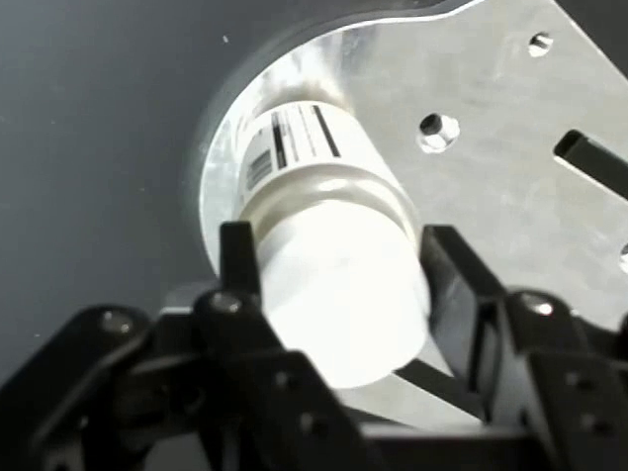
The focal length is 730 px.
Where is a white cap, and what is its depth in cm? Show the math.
Pixel: (346, 294)
Opposite edges: (315, 205), (373, 381)
Span in the image = √((373 - 315)² + (381 - 205)²) = 185 px
Actual span ≈ 4.1 cm
Depth = focal length × actual span / span in the image = 730 × 4.1 / 185 = 16.2 cm
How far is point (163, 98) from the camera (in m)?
0.29
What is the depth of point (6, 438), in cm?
9.1
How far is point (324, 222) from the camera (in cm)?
16.1
